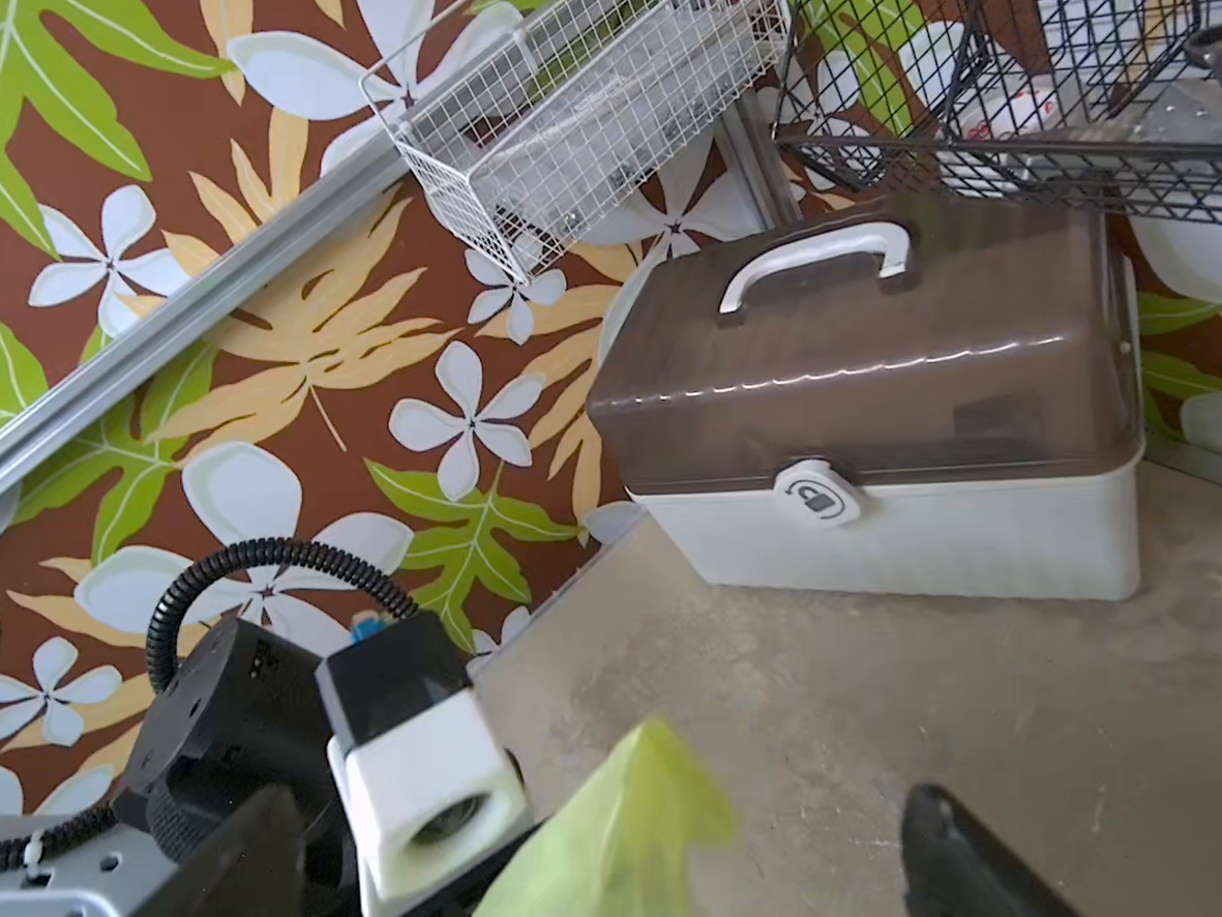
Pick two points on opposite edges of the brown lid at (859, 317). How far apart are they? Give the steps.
Physical span ≈ 17.5 cm
Edge pixels: (855, 212), (867, 484)
Span in the image = √((867 − 855)² + (484 − 212)²) = 272 px
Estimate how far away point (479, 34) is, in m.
0.56
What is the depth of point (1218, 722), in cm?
37.5
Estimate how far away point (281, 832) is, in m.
0.09
